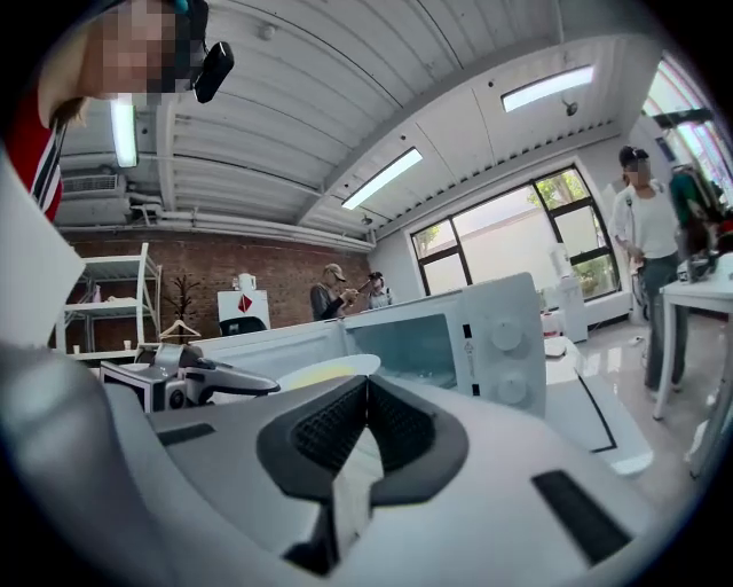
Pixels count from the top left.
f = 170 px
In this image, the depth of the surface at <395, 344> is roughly 22 in.
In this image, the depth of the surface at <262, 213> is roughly 88 in.
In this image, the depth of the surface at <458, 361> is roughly 9 in.
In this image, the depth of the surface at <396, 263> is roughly 134 in.
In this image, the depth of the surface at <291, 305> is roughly 97 in.
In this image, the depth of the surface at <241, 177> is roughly 60 in.
